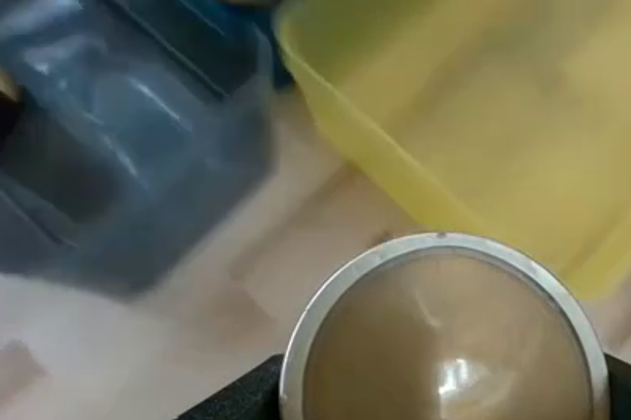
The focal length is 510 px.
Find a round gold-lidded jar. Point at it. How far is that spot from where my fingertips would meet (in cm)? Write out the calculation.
Where the fingertips would meet: pixel (432, 374), depth ≈ 11.0 cm
Round gold-lidded jar: pixel (446, 383), depth ≈ 9.1 cm
Forward = object depth − fingertip depth = 9.1 − 11.0 = -1.9 cm
Right of the fingertips ≈ 0.1 cm
Down from the fingertips ≈ -0.2 cm
Straight-line distance = √(forward² + right² + down²) = √((-1.9)² + 0.1² + (-0.2)²) = 1.9 cm
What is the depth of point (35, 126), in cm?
27.6
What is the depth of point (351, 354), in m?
0.091
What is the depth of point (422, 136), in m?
0.287
